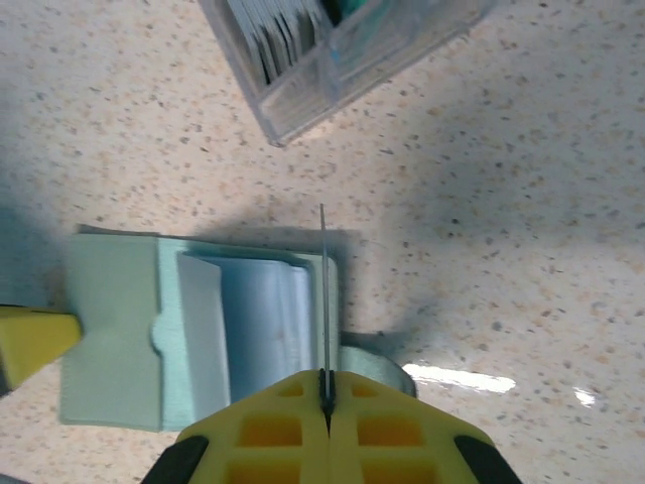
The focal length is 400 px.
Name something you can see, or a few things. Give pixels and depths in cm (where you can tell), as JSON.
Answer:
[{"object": "card holder", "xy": [112, 344], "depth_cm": 21.3}, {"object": "clear box", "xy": [403, 51]}]

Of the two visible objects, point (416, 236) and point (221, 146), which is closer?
point (416, 236)

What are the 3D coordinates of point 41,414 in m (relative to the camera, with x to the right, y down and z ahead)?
(-0.187, 0.112, 0.258)

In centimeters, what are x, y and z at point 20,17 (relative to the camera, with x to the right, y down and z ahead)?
(-16.1, -12.2, 20.9)

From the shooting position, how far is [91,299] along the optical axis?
217mm

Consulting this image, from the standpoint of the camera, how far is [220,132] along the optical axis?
0.180 m

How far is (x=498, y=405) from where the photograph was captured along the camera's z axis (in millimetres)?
158

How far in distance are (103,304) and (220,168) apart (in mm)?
103

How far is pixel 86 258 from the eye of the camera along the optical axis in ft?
0.720

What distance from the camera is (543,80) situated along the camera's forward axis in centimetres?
13.5

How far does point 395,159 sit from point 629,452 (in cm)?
14.0

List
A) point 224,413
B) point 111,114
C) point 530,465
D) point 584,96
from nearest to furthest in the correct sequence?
point 224,413
point 584,96
point 530,465
point 111,114

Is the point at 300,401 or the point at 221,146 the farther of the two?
the point at 221,146

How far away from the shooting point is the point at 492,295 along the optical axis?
15.2 cm

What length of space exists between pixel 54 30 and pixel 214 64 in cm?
9.9

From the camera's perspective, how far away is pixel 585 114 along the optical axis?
0.133 metres

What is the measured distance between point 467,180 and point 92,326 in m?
0.207

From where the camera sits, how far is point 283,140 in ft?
0.542
